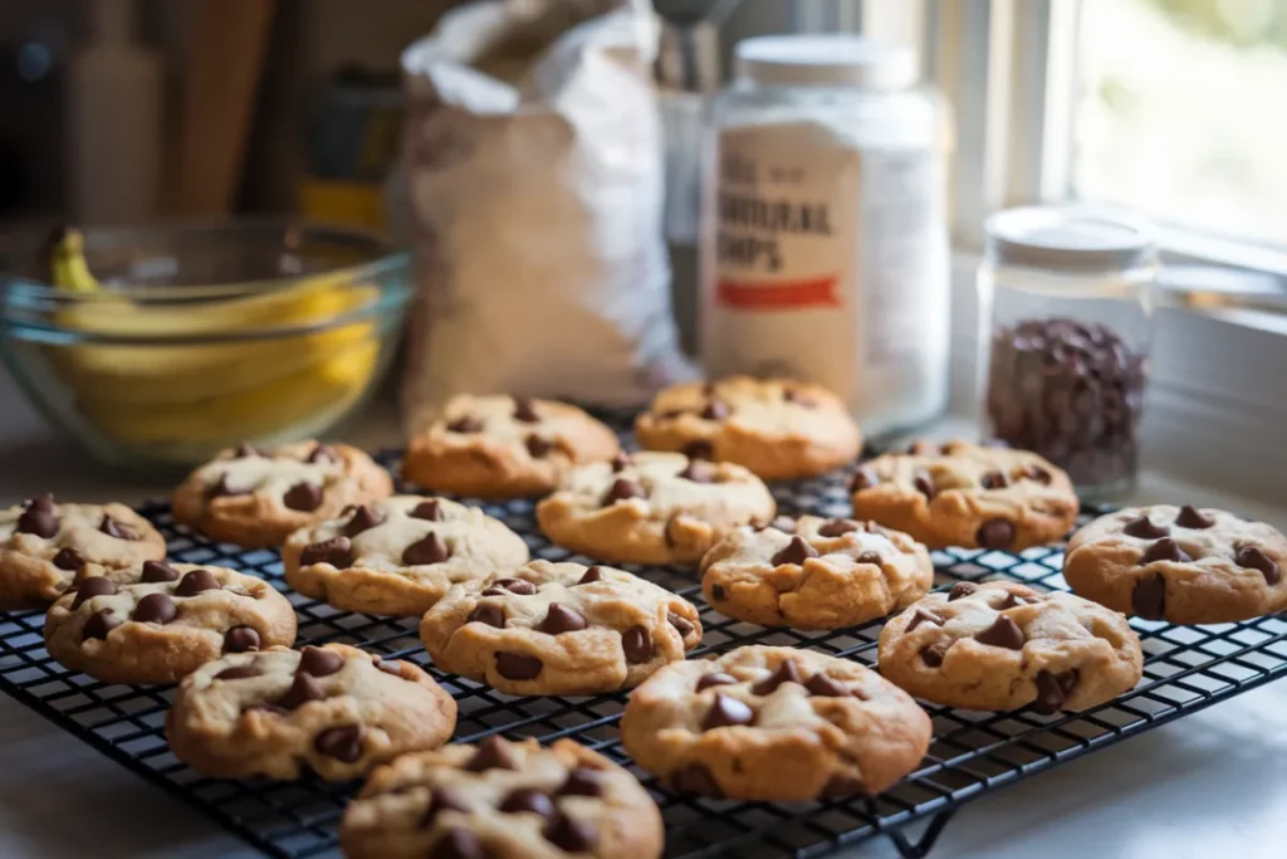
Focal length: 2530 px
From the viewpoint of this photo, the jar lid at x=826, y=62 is 98.4 cm away.
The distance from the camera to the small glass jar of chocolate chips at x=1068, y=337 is 95.4 cm.
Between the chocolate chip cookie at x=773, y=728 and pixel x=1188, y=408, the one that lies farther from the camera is pixel x=1188, y=408.
